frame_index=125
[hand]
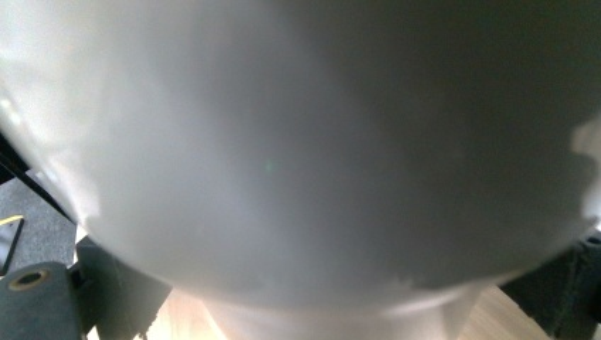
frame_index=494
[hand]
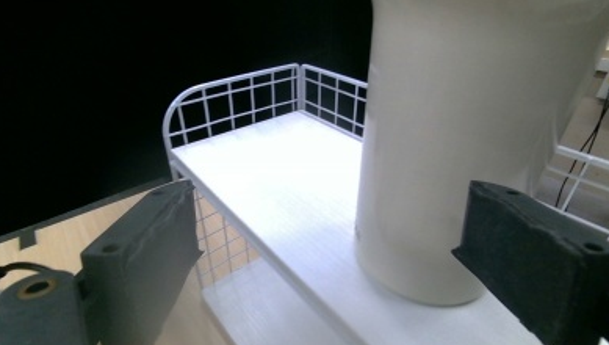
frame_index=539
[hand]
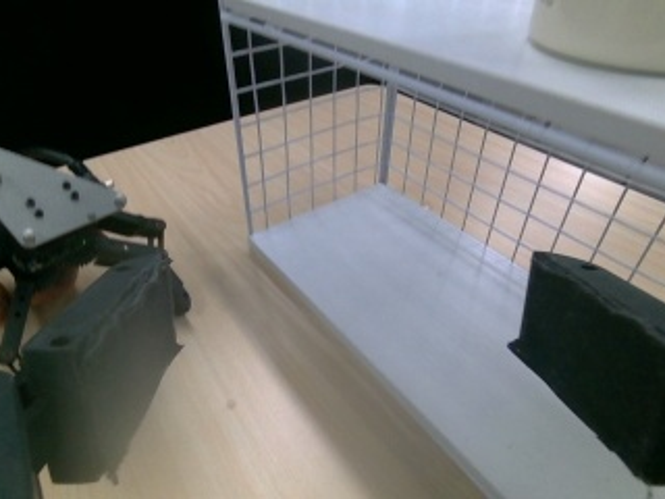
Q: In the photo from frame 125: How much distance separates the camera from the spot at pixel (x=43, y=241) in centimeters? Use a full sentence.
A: The distance between the lens and the spot at pixel (x=43, y=241) is 128 cm.
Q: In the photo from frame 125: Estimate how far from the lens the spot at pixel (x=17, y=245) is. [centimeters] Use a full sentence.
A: The spot at pixel (x=17, y=245) lies at roughly 127 cm from the camera.
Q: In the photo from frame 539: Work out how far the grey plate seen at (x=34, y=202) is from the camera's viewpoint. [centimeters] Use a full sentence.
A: The depth of the grey plate seen at (x=34, y=202) is 24 cm.
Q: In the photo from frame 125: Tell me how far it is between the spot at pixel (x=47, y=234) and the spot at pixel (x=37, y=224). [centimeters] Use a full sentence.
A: The spot at pixel (x=47, y=234) and the spot at pixel (x=37, y=224) sit about 11 cm from each other.
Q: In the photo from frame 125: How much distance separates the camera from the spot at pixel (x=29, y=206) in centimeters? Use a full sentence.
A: From the lens, the spot at pixel (x=29, y=206) is about 146 cm away.
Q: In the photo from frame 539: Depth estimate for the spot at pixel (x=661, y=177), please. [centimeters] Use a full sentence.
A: The camera's distance to the spot at pixel (x=661, y=177) comes out to 13 cm.
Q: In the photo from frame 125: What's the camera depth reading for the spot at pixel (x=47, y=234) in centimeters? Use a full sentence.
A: The spot at pixel (x=47, y=234) sits 131 cm from the camera.
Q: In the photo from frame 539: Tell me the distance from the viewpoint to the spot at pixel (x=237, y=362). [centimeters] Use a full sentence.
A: From where the picture was taken, the spot at pixel (x=237, y=362) is about 30 cm away.
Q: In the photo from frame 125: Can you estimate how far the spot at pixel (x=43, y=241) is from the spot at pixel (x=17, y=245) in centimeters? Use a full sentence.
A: Measured in 3D, the distance from the spot at pixel (x=17, y=245) to the spot at pixel (x=43, y=241) is 10 cm.
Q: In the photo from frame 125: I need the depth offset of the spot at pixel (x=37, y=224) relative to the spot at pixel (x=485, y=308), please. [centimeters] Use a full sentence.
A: The front-to-back separation from the spot at pixel (x=485, y=308) back to the spot at pixel (x=37, y=224) is 119 cm.
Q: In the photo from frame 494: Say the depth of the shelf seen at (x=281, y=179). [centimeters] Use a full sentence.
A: The shelf seen at (x=281, y=179) has a depth from the camera of 27 cm.
